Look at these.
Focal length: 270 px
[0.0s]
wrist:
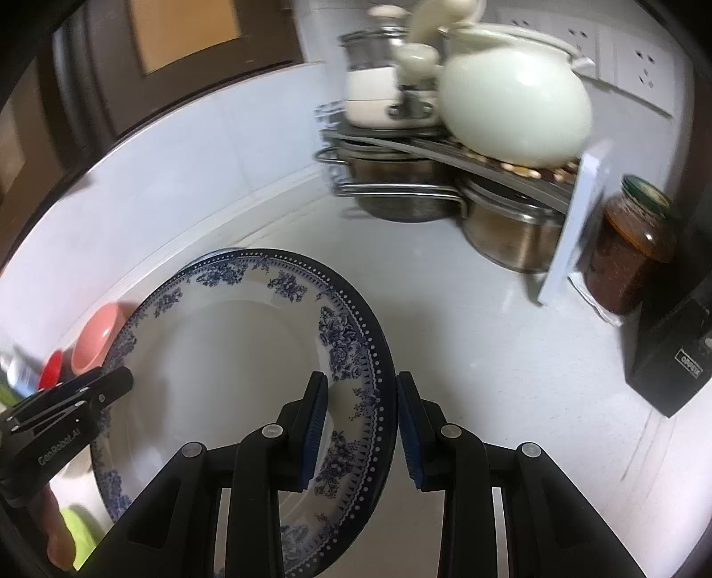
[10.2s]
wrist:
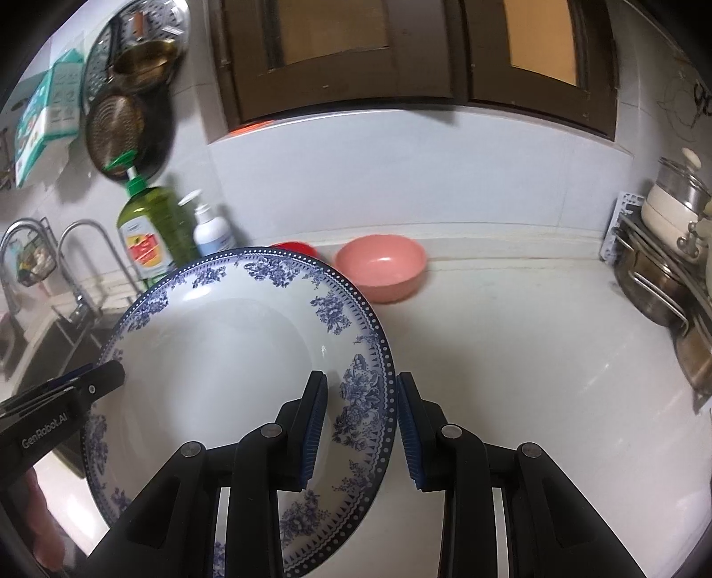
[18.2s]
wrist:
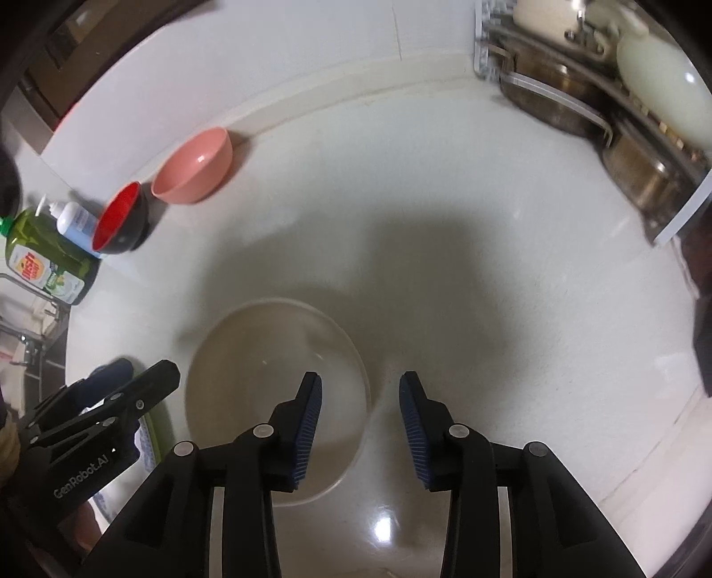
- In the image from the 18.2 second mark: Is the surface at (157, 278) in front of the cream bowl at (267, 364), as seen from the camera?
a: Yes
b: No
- b
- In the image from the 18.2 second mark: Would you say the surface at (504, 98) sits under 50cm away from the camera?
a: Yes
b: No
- a
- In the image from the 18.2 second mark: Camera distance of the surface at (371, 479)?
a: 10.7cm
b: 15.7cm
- b
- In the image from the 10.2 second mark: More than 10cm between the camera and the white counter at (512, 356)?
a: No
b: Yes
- b
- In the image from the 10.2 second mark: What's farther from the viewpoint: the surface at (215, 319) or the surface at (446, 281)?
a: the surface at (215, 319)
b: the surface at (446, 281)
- b
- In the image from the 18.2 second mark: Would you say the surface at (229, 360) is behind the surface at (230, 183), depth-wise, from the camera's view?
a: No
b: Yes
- a
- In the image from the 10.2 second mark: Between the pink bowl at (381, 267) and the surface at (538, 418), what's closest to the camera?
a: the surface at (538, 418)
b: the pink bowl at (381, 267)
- a
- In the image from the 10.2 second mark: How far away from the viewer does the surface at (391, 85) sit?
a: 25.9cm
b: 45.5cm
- a
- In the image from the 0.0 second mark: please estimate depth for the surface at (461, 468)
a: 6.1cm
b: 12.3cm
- a
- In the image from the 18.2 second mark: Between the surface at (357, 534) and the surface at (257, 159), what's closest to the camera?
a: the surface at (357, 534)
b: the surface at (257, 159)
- a
